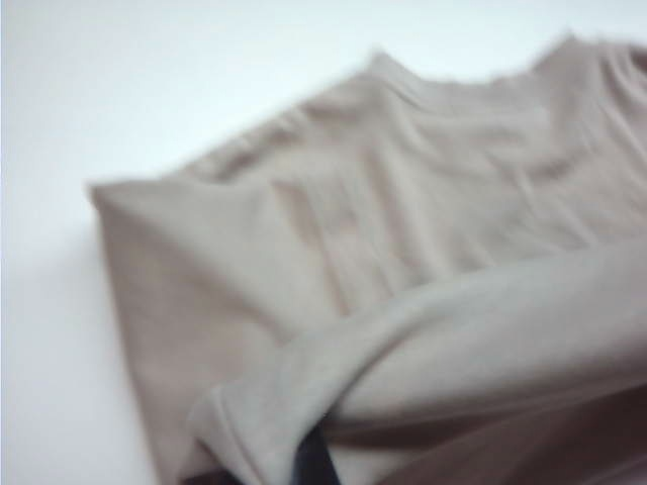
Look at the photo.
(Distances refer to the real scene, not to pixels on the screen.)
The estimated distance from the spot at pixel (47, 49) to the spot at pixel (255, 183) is 140 mm.
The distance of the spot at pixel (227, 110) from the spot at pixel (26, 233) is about 121 mm.
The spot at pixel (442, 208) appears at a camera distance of 270 mm.
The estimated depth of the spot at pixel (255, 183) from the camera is 248 mm.
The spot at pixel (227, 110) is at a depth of 267 mm.
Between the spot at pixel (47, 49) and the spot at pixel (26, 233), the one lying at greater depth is the spot at pixel (47, 49).
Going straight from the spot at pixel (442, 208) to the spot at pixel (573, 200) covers 89 mm.
